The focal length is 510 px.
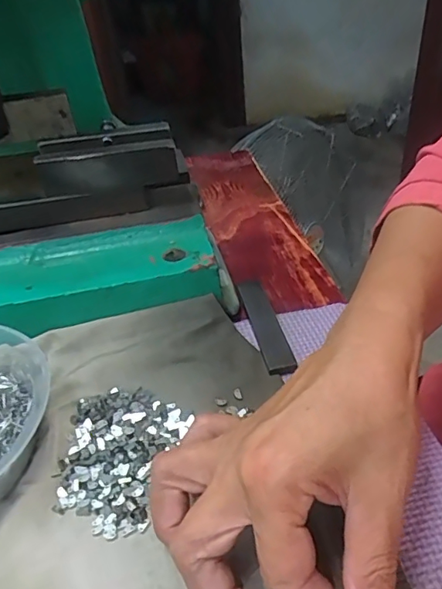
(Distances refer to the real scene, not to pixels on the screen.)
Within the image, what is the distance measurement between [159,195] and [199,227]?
35 mm

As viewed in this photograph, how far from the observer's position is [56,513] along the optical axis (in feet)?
0.805

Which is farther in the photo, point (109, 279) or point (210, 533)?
point (109, 279)

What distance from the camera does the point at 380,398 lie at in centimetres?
18.9

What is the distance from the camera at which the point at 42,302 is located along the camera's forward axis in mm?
312

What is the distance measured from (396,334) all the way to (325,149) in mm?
1248

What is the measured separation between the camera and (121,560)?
0.225 m

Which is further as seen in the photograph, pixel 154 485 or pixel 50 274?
pixel 50 274

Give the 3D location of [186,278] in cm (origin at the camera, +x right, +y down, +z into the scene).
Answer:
(-2.1, -1.0, 32.3)

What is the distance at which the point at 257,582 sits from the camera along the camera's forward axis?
0.689 feet

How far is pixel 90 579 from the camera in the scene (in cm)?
22.0

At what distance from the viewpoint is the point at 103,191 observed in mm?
342

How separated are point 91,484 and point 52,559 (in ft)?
0.120

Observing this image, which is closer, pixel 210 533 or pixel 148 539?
pixel 210 533

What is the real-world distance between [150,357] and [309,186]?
1152mm

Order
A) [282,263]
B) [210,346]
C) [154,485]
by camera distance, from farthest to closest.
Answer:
[282,263]
[210,346]
[154,485]

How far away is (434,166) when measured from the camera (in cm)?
30.9

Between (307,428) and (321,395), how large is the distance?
0.049 ft

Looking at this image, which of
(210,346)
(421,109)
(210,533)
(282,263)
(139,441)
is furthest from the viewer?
(421,109)

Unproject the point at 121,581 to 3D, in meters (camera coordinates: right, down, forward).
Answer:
(-0.043, 0.124, 0.218)

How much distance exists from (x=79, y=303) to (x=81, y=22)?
26.1cm

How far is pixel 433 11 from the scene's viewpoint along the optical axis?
135.0 cm

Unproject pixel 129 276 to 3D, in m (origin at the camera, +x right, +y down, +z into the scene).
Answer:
(-0.055, -0.010, 0.319)
